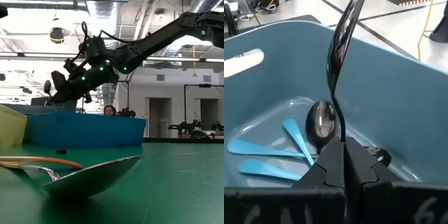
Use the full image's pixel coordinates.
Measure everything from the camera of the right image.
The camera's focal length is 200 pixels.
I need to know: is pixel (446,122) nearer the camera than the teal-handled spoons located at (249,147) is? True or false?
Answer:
True.
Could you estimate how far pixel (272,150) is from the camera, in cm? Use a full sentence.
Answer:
The distance from the camera to pixel (272,150) is 25.0 centimetres.
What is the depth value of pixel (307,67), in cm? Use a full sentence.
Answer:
Seen from the camera, pixel (307,67) lies at a depth of 28.4 centimetres.
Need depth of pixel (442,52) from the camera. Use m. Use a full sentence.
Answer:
Pixel (442,52) is at a depth of 2.186 metres.
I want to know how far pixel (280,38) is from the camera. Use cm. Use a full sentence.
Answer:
Looking through the camera, pixel (280,38) is about 27.1 centimetres away.
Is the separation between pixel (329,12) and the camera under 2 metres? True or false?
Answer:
False.
